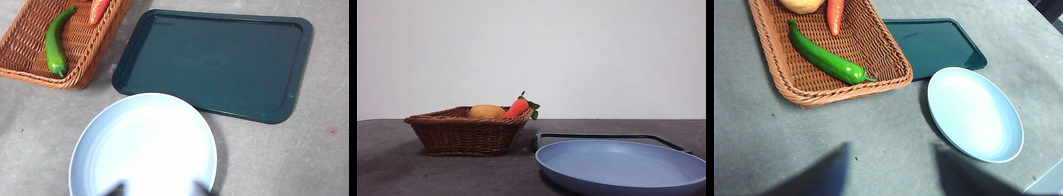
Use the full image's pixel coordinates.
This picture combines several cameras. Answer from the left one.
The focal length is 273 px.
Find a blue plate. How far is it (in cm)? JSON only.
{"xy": [142, 164], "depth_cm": 37.2}
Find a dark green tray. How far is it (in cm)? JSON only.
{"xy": [215, 61], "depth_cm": 39.7}
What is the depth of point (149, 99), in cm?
38.6
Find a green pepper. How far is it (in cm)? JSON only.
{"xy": [54, 45], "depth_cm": 45.5}
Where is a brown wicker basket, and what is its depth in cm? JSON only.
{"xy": [17, 49], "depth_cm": 48.2}
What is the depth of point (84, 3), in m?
0.523
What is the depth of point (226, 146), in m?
0.347
